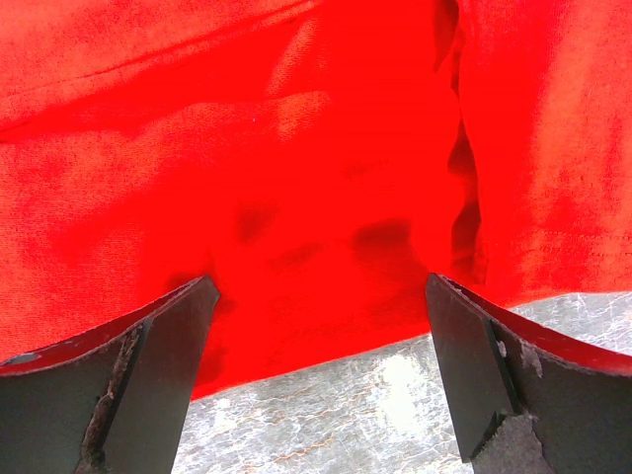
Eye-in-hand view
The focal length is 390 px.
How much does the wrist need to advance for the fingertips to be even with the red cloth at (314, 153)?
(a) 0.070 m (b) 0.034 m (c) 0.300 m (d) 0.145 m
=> (b)
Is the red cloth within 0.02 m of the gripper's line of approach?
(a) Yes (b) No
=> (b)
